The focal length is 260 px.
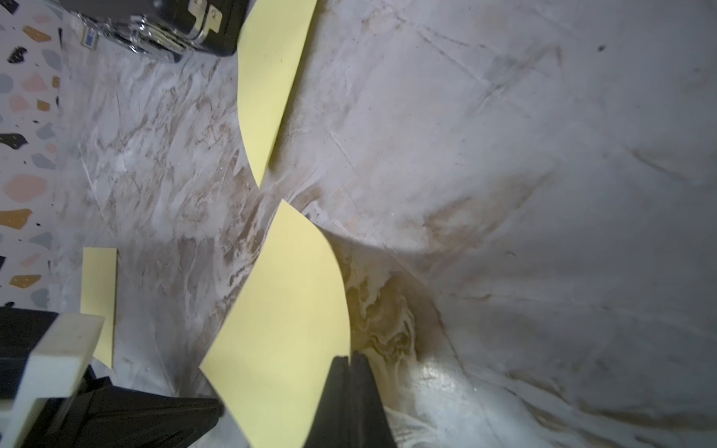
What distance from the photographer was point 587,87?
10.4cm

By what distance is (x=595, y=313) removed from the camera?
0.100 metres

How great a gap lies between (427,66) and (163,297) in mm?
312

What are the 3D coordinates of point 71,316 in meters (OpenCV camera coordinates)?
(-0.162, 0.049, 0.142)

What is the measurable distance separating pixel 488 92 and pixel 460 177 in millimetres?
38

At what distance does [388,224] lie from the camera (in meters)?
0.143

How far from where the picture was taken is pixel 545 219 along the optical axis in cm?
10.9

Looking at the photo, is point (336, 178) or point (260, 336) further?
point (260, 336)

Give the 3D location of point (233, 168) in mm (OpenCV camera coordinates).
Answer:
(-105, -43, 215)

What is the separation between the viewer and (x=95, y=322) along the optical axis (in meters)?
0.149

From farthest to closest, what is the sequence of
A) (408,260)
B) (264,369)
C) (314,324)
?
(264,369), (314,324), (408,260)

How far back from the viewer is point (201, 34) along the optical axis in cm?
19.4

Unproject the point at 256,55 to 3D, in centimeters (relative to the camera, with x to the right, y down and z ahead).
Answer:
(-7.8, -11.9, 19.3)

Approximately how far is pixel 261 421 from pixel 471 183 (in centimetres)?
20.1

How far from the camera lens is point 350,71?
160 mm

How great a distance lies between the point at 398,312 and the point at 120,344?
380mm

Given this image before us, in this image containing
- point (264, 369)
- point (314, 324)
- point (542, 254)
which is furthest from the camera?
point (264, 369)

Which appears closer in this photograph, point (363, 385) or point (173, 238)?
point (363, 385)

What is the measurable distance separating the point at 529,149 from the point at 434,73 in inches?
2.30

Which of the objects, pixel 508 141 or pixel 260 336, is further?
pixel 260 336

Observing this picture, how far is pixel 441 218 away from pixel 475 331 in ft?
0.166

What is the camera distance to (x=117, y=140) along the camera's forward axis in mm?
352

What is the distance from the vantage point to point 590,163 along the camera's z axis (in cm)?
10.2
